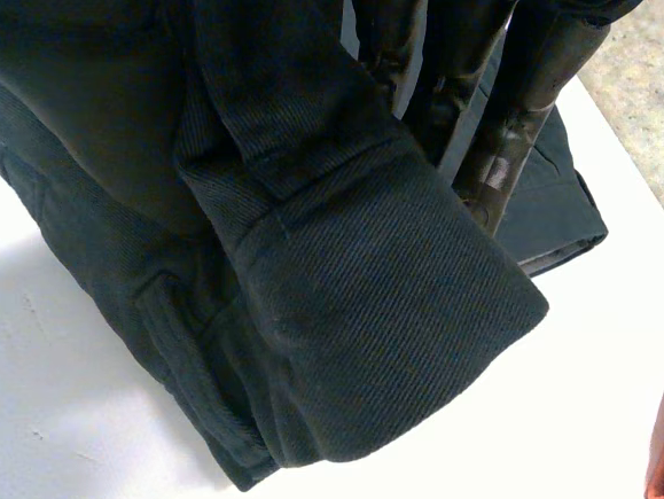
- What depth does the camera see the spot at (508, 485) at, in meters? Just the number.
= 0.215
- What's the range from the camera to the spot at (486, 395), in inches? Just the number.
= 9.2
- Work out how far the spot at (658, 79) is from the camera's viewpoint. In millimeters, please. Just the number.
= 577
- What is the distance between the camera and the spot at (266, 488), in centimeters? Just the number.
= 15.0
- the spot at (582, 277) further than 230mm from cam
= yes
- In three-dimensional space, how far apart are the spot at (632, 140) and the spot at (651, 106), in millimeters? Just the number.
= 46
